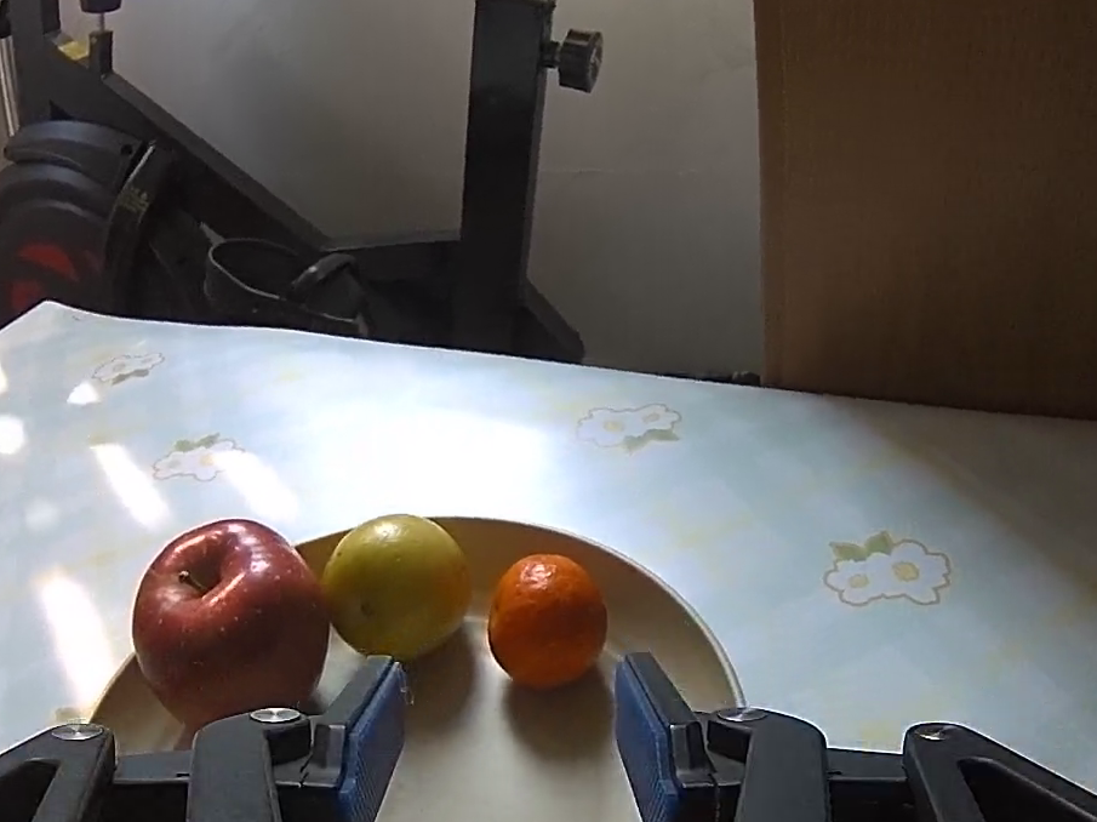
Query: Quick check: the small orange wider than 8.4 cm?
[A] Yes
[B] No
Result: B
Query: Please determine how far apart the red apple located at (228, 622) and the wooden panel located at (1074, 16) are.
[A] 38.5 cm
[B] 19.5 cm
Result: A
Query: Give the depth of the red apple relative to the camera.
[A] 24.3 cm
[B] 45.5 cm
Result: A
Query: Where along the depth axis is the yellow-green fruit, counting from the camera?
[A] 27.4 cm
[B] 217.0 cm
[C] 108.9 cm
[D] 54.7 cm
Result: A
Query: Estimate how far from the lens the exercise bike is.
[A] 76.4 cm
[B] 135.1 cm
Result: A
